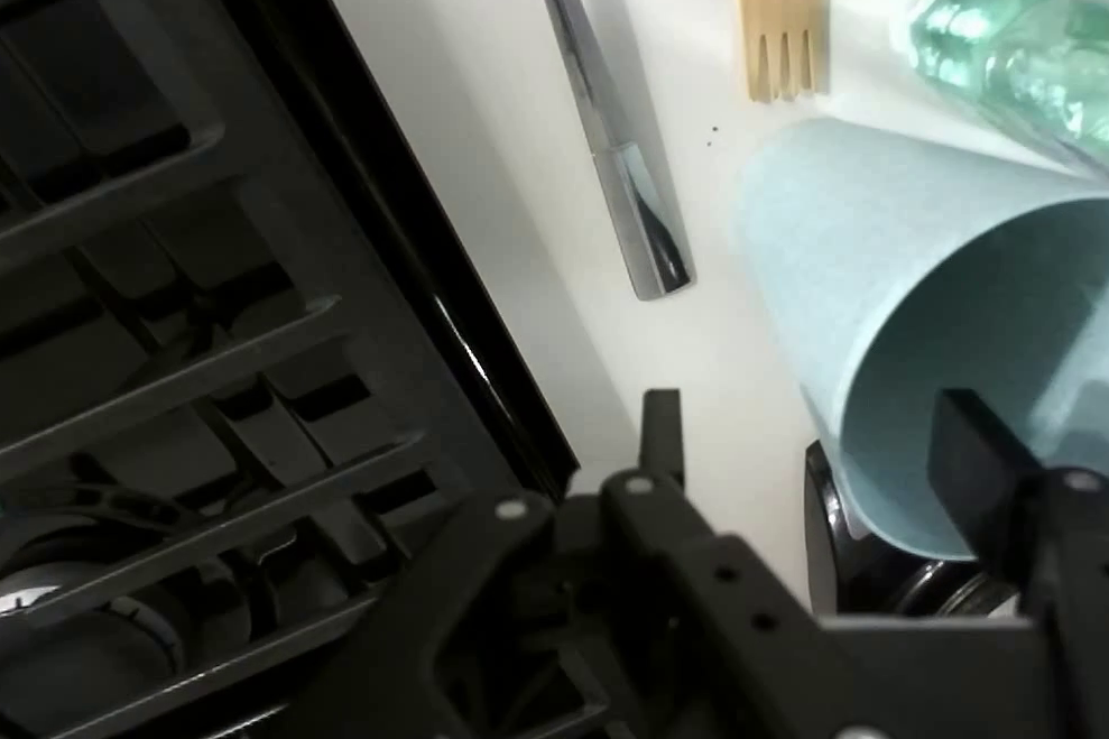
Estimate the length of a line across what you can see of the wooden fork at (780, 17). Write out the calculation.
Actual size ≈ 2.8 cm
Endpoints: (738, 17), (829, 17)
Apparent size = 829 − 738 = 91 px
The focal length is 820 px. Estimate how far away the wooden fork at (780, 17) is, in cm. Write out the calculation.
Distance from the camera = focal length × actual size ÷ apparent size = 820 × 2.8 ÷ 91 = 25.2 cm
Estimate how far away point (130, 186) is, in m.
0.20
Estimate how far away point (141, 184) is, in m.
0.20
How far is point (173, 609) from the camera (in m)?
0.32
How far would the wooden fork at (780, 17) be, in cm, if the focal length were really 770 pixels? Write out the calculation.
Distance from the camera = focal length × actual size ÷ apparent size = 770 × 2.8 ÷ 91 = 23.7 cm
